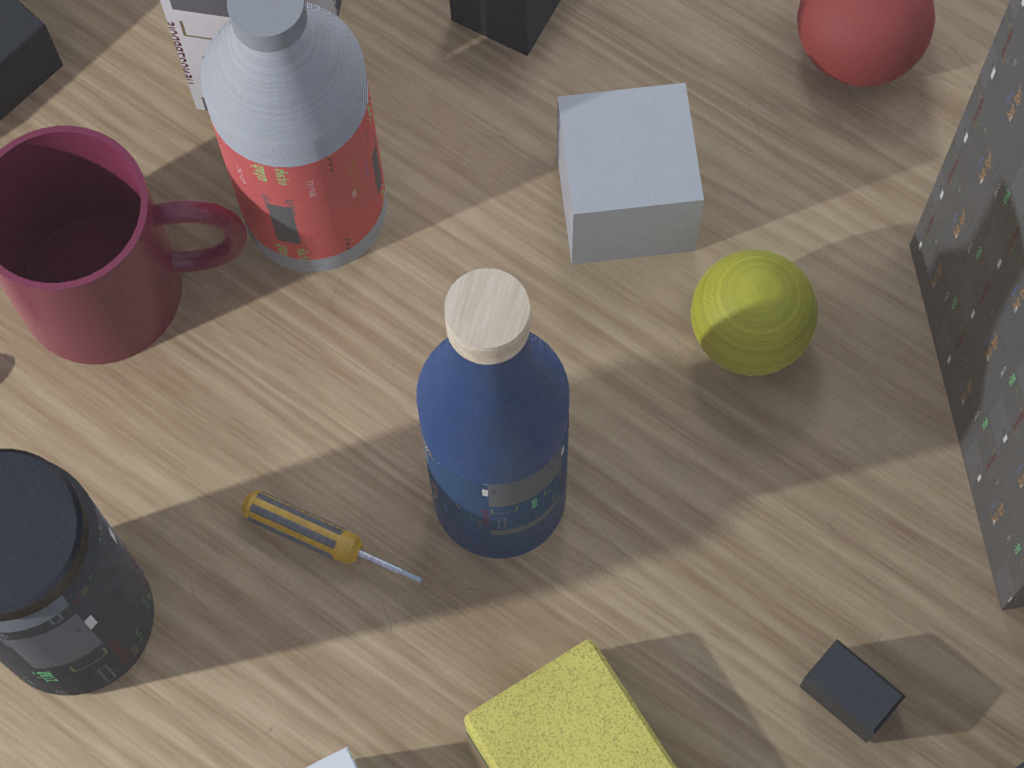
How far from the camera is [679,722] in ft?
3.073

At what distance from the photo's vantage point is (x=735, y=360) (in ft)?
3.129

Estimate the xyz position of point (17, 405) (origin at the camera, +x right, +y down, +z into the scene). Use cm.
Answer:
(-22.7, 1.0, 98.9)

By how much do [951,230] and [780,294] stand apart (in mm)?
78

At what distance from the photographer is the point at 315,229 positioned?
3.159 feet

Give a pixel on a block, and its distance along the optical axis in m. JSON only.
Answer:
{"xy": [852, 691], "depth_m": 0.916}

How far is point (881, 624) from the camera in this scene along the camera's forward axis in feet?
3.116

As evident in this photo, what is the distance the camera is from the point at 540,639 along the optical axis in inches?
37.39

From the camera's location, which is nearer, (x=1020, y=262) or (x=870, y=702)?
(x=1020, y=262)

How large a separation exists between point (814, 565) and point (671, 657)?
7.7 centimetres

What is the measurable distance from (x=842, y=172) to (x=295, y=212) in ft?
0.868

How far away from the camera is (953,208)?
918 mm

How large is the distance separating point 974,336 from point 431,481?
0.239 meters

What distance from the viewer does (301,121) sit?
87.5 centimetres

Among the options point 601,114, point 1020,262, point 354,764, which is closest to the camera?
point 1020,262

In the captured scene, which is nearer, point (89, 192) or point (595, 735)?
point (595, 735)

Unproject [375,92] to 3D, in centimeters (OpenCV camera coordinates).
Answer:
(-6.6, -14.1, 103.9)

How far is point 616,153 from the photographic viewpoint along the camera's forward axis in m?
0.963

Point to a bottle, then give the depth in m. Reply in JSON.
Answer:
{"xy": [296, 131], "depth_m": 0.877}
